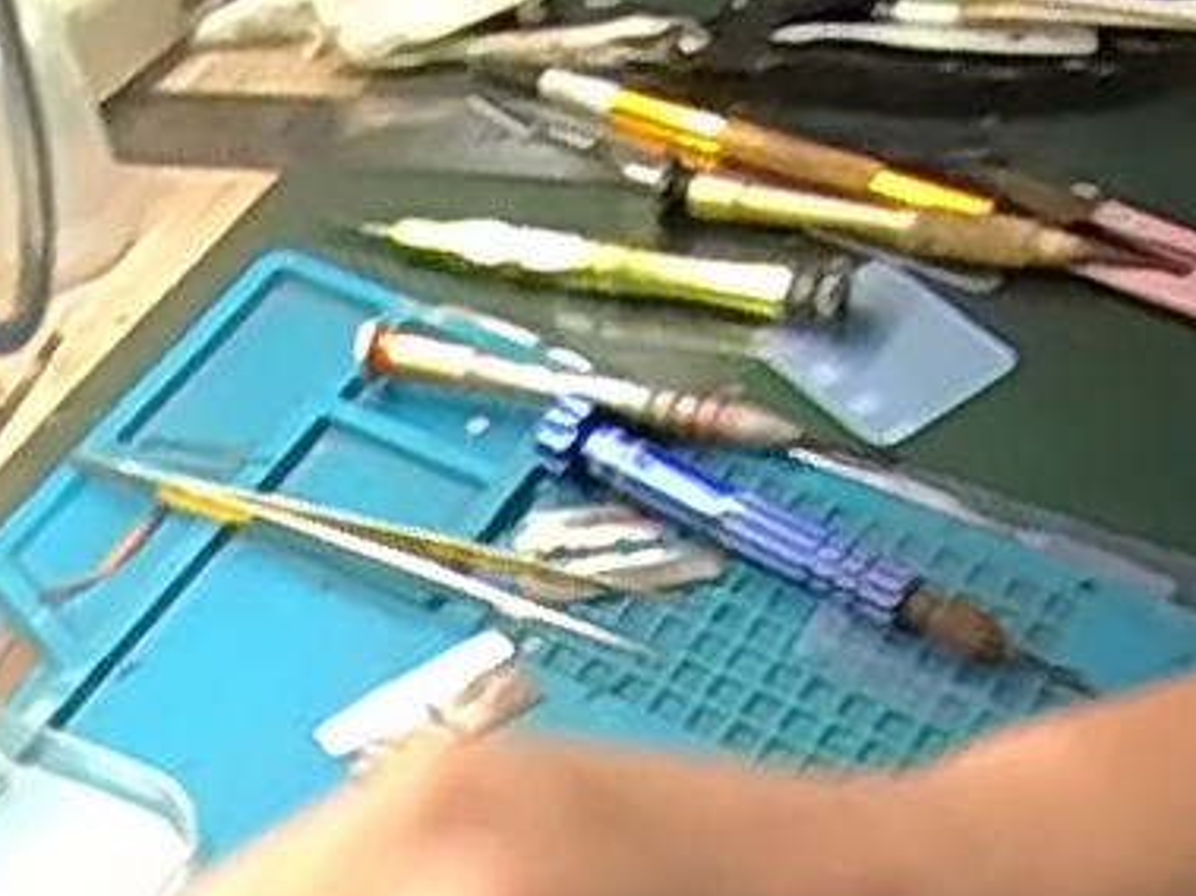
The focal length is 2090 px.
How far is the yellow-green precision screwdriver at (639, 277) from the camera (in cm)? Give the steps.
Edge pixels: (367, 237), (846, 305)
Actual span parallel to the image plane ≈ 10.5 cm
Apparent span = √((846 − 367)² + (305 − 237)²) = 484 px
Depth = focal length × actual span ÷ apparent span = 2090 × 10.5 ÷ 484 = 45.3 cm
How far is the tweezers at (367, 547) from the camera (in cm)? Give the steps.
Edge pixels: (86, 467), (650, 649)
Actual span parallel to the image plane ≈ 11.9 cm
Apparent span = √((650 − 86)² + (649 − 467)²) = 593 px
Depth = focal length × actual span ÷ apparent span = 2090 × 11.9 ÷ 593 = 41.9 cm
